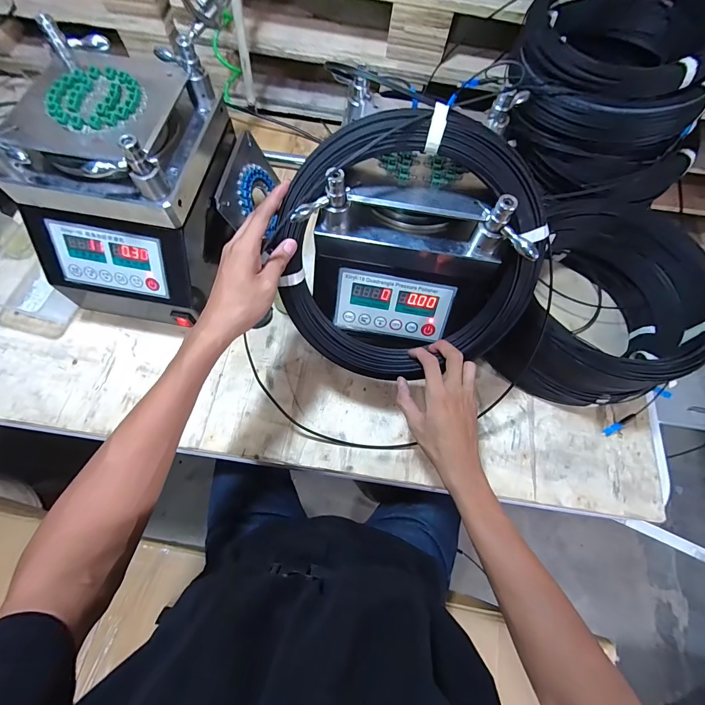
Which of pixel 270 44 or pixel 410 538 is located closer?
pixel 410 538

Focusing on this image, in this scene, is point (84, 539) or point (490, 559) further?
point (490, 559)

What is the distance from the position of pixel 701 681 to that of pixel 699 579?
0.948 ft

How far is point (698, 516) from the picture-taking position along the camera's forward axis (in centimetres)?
124.2

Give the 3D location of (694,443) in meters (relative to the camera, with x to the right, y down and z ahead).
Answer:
(1.263, 0.335, 1.291)

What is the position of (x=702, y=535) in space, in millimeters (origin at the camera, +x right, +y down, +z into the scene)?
(1227, 644, 1227)

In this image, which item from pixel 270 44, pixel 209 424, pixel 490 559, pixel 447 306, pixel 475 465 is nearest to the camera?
pixel 490 559

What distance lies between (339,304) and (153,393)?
0.815 ft

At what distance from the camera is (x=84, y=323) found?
0.603 meters

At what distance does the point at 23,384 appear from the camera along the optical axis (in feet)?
1.838

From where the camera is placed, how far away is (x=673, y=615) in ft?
3.796

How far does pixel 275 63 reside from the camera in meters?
0.880

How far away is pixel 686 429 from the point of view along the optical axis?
131.1 centimetres

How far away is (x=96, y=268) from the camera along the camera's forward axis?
1.612 ft

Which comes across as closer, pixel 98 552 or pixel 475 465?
pixel 98 552

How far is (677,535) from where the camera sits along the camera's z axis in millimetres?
1256

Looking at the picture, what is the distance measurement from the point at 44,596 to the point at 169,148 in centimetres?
47.4

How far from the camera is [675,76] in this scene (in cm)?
49.2

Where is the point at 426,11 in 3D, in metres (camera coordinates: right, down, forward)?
(0.144, -0.660, 0.677)

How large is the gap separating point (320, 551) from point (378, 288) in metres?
0.342

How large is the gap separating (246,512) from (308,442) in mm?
148

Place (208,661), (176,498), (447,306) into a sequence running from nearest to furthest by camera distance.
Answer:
(208,661) → (447,306) → (176,498)

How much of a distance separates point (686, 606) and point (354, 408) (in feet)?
4.839
